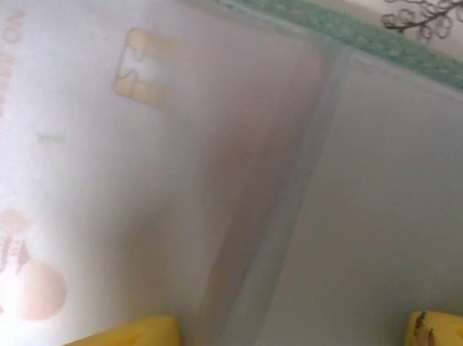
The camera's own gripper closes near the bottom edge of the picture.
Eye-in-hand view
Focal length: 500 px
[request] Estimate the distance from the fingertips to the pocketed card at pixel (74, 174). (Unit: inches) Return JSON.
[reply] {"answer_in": 2.0}
